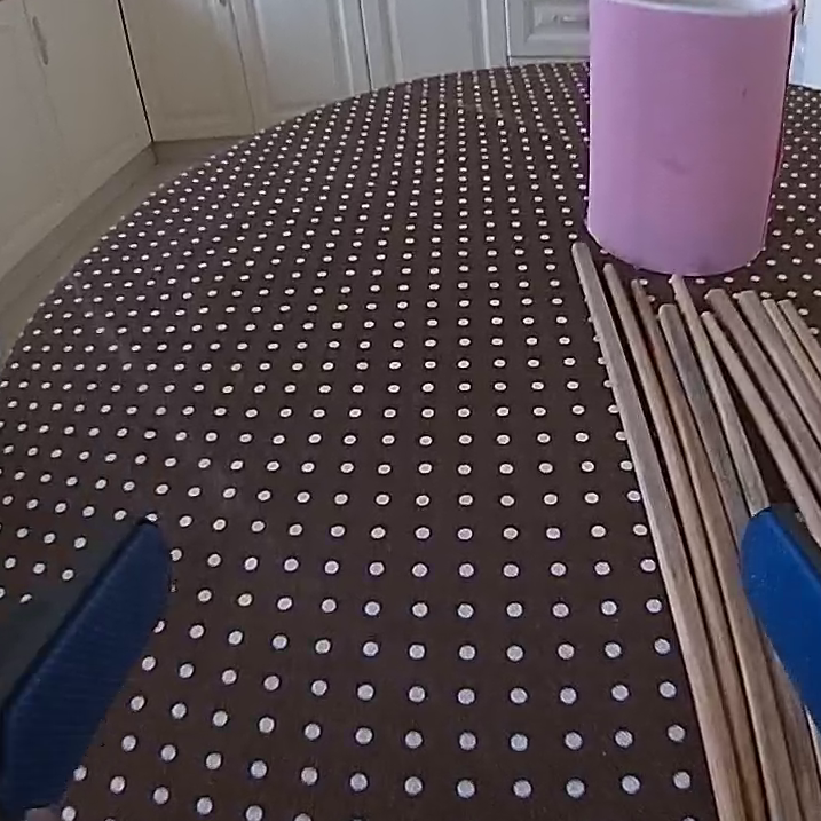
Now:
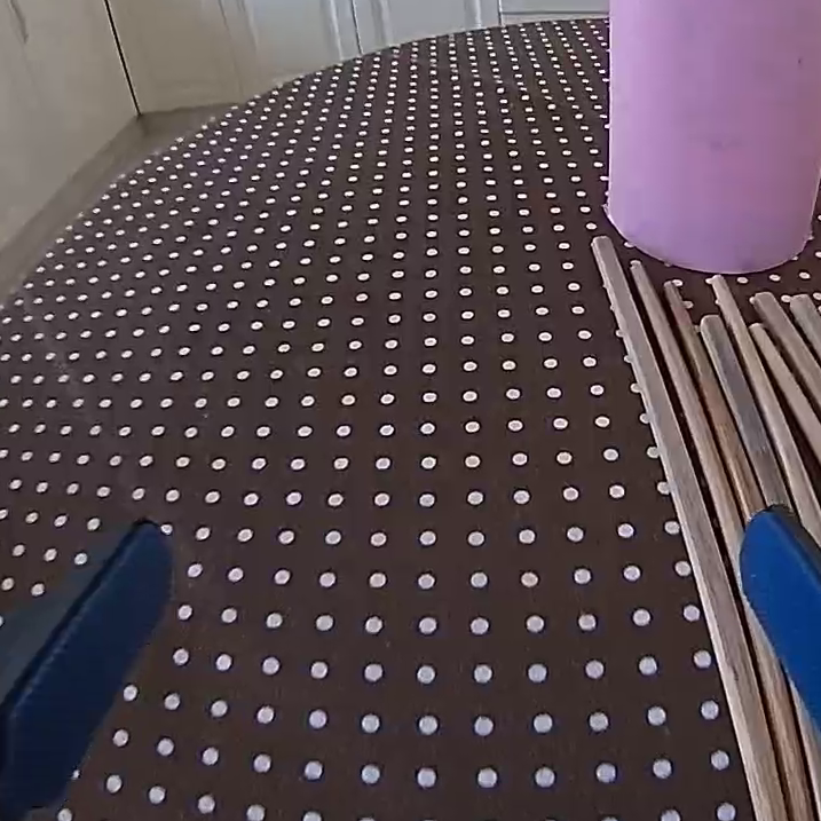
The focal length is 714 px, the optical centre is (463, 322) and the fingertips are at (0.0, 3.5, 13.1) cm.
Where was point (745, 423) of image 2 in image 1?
[697, 402]
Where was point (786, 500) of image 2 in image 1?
[734, 481]
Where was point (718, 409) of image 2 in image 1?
[674, 390]
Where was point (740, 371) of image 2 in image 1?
[692, 354]
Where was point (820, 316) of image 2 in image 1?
[764, 310]
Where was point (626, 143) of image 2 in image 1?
[602, 166]
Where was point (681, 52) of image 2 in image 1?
[646, 89]
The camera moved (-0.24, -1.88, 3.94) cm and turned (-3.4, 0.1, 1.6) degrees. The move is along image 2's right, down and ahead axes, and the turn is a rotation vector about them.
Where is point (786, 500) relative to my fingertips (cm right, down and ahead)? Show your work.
Match in image 1: (734, 481)
Lens distortion: too large to triangulate
Depth by eye ≈ 15.0 cm
Right of the camera ≈ 7.5 cm
Down from the camera ≈ 4.2 cm
Offset = (right, down, depth) - fingertips = (7.5, 4.2, 15.0) - (0.0, 3.5, 13.1) = (7.5, 0.7, 1.9) cm
If I closed now, would that point be between the fingertips? no
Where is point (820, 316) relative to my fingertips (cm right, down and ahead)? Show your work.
Match in image 1: (764, 310)
Lens distortion: too large to triangulate
Depth by eye ≈ 19.5 cm
Right of the camera ≈ 10.7 cm
Down from the camera ≈ -0.2 cm
Offset = (right, down, depth) - fingertips = (10.7, -0.2, 19.5) - (0.0, 3.5, 13.1) = (10.7, -3.7, 6.4) cm
If I closed now, would that point be between the fingertips? no
